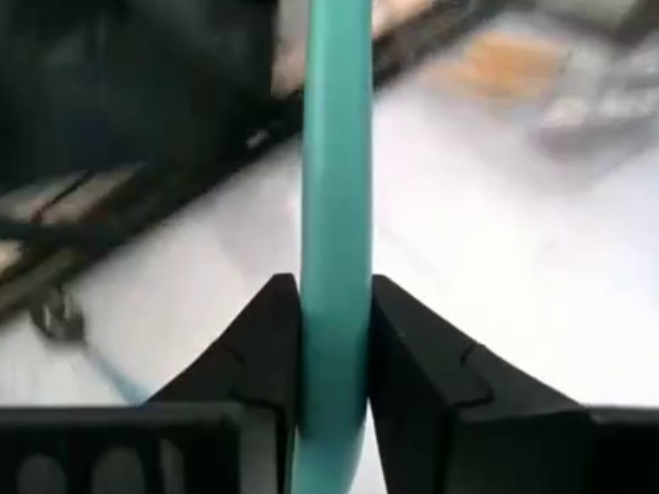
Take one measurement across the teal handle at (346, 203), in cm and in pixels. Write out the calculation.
Actual span ≈ 1.1 cm
Edge pixels: (303, 202), (370, 204)
Span in the image = √((370 − 303)² + (204 − 202)²) = 67 px
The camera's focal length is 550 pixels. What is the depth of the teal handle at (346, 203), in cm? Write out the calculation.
Depth = focal length × actual span ÷ span in the image = 550 × 1.1 ÷ 67 = 9.0 cm
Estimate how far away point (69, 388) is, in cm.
45.2
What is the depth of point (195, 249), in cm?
51.1
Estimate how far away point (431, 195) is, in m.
0.453
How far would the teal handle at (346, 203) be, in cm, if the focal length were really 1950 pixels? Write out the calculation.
Depth = focal length × actual span ÷ span in the image = 1950 × 1.1 ÷ 67 = 32.0 cm
